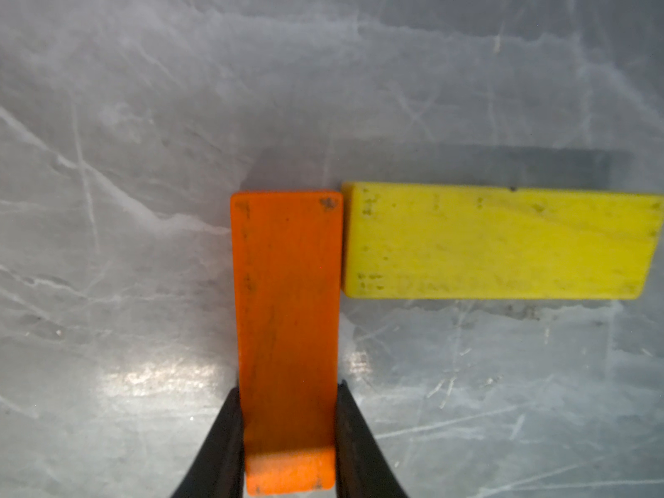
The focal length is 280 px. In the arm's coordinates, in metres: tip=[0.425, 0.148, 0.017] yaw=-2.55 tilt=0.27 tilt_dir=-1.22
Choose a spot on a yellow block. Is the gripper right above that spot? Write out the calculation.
Yellow block: pixel (434, 241)
Spot straight below the gripper: (293, 403)
Offset right in the picture ≈ 0.037 m
Offset up in the picture ≈ 0.055 m
Picture right, in the arm's axes = (cos(yaw), sin(yaw)) = (cos(-2.55), sin(-2.55)) = (-0.830, -0.558)
Picture up, in the arm's axes = (-sin(yaw), cos(yaw)) = (0.558, -0.830)
Move = offset right × picture right + offset up × picture up = 0.037 × (-0.830, -0.558) + 0.055 × (0.558, -0.830) = (0.000, -0.066) m
New position = tip + move = (0.425, 0.148) + (0.000, -0.066) = (0.425, 0.082) m
Length of the move = √(0.000² + (-0.066)²) = 0.066 m
Lined up (within 0.02 m)? 0.066 ≥ 0.02, so no
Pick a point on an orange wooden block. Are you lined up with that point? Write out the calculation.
Orange wooden block: pixel (284, 225)
Spot straight below the gripper: (293, 403)
Offset right in the picture ≈ -0.004 m
Offset up in the picture ≈ 0.059 m
Picture right, in the arm's axes = (cos(yaw), sin(yaw)) = (cos(-2.55), sin(-2.55)) = (-0.830, -0.558)
Picture up, in the arm's axes = (-sin(yaw), cos(yaw)) = (0.558, -0.830)
Move = offset right × picture right + offset up × picture up = -0.004 × (-0.830, -0.558) + 0.059 × (0.558, -0.830) = (0.036, -0.047) m
New position = tip + move = (0.425, 0.148) + (0.036, -0.047) = (0.461, 0.101) m
Length of the move = √(0.036² + (-0.047)²) = 0.059 m
Lined up (within 0.02 m)? 0.059 ≥ 0.02, so no
